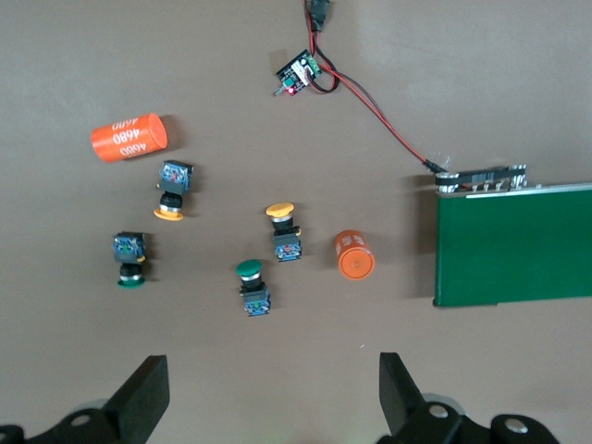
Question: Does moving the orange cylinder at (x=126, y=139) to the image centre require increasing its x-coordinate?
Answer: Yes.

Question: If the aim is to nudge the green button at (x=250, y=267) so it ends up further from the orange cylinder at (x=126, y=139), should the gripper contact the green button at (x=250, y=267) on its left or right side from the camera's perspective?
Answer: Left.

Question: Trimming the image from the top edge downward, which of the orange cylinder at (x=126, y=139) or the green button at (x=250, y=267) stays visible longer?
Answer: The green button.

